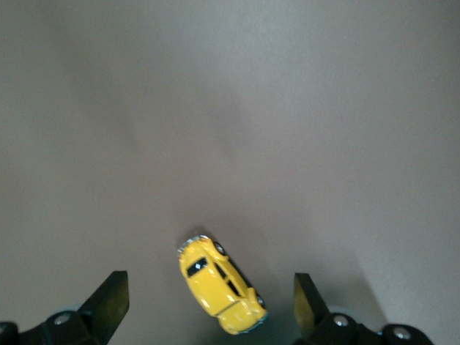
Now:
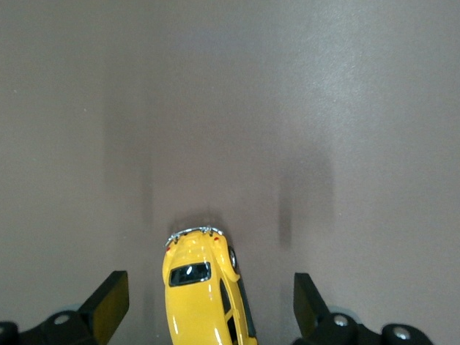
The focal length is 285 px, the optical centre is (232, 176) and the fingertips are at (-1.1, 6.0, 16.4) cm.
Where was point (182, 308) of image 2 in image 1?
[201, 289]
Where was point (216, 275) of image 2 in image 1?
[211, 261]
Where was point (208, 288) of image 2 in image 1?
[209, 271]
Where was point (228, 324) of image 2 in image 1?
[229, 285]
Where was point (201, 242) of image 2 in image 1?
[196, 247]
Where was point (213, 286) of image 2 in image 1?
[212, 269]
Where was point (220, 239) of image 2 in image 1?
[206, 240]
